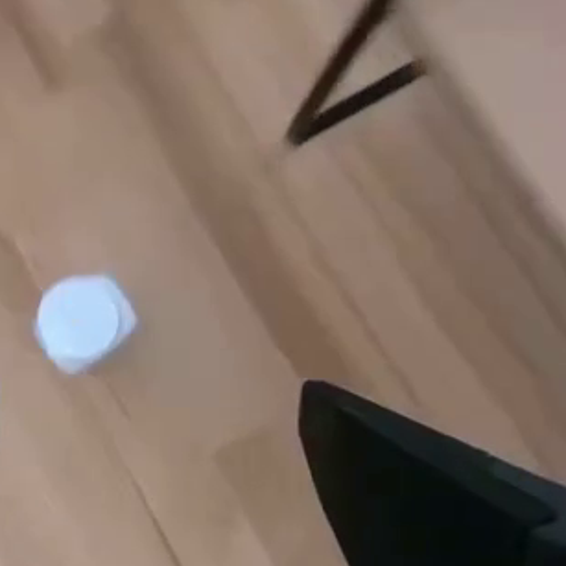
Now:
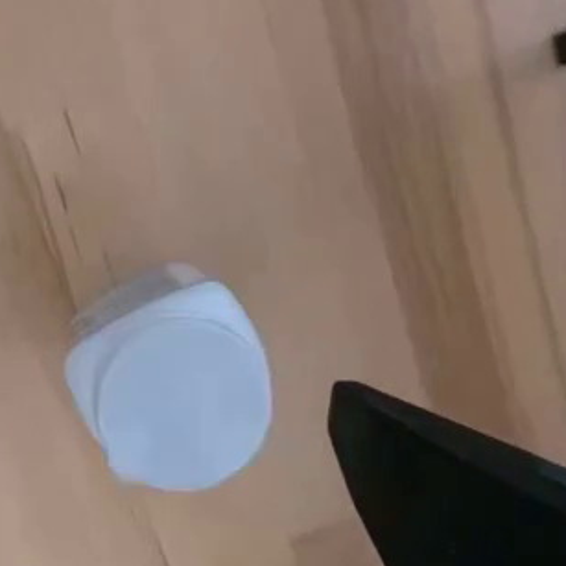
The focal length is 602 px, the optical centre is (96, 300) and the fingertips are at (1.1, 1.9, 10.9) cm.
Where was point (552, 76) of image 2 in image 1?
[294, 153]
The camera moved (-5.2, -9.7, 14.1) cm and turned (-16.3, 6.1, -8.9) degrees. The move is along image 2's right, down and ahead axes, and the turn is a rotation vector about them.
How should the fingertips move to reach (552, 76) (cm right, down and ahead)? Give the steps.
Same point in image 1: (294, 153)
Lens distortion: small
Without the rotation = (294, 153) rotated by (16.3, -6.1, 8.9) degrees = (278, -7)
Parallax in x = 278 - 552 = -274 px
Pixels from centre = 278 - 96 = 182 px
Depth = (focal length × move right - pixels from centre × move ahead) / parallax = (602 × (-5.2) - 182 × 14.1) / (-274) = (-3130.4 - 2566.2) / (-274) = -5696.6 / (-274) = 20.8 cm
Right of the camera ≈ 16.0 cm
Down from the camera ≈ -7.9 cm
From the fingertips = (right, down, depth) - fingertips = (16.0, -7.9, 20.8) - (1.1, 1.9, 10.9) = (14.9, -9.8, 9.9) cm
Is that point where the fingertips would close? no
